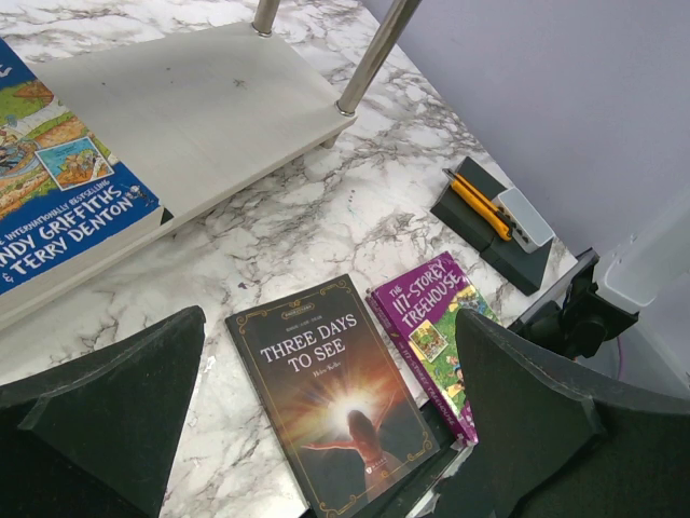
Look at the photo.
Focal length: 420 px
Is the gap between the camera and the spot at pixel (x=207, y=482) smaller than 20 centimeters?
no
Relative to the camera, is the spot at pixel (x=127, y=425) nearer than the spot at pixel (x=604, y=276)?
yes
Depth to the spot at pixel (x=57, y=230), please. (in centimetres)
28.4
